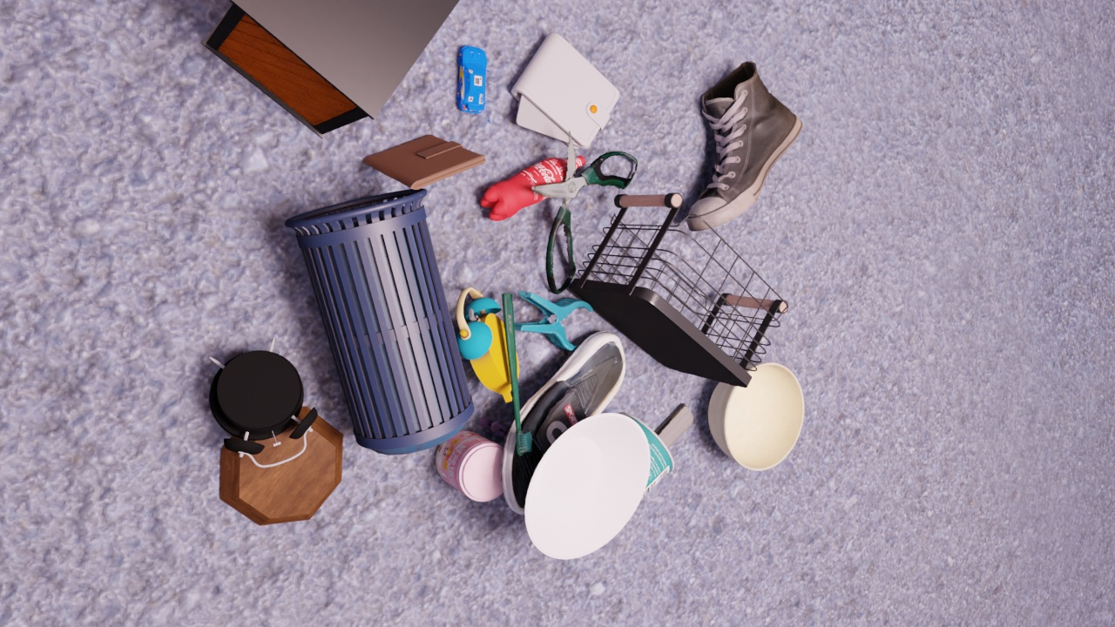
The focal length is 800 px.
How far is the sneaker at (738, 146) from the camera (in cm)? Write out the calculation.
Opposite edges: (774, 95), (688, 227)
True size across the line of sight ≈ 20.7 cm
Apparent size = √((774 − 688)² + (227 − 95)²) = 158 px
Depth = focal length × true size ÷ apparent size = 800 × 20.7 ÷ 158 = 104.8 cm
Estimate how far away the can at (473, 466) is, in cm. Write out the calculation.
Opposite edges: (470, 431), (470, 499)
True size across the line of sight ≈ 7.8 cm
Apparent size = 499 − 431 = 68 px
Depth = focal length × true size ÷ apparent size = 800 × 7.8 ÷ 68 = 91.8 cm
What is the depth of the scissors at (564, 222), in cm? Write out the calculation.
Opposite edges: (630, 154), (549, 290)
True size across the line of sight ≈ 19.3 cm
Apparent size = √((630 − 549)² + (290 − 154)²) = 158 px
Depth = focal length × true size ÷ apparent size = 800 × 19.3 ÷ 158 = 97.7 cm
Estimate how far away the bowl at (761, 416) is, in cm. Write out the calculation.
Opposite edges: (764, 362), (763, 470)
True size across the line of sight ≈ 15.2 cm
Apparent size = √((764 − 763)² + (470 − 362)²) = 108 px
Depth = focal length × true size ÷ apparent size = 800 × 15.2 ÷ 108 = 112.6 cm
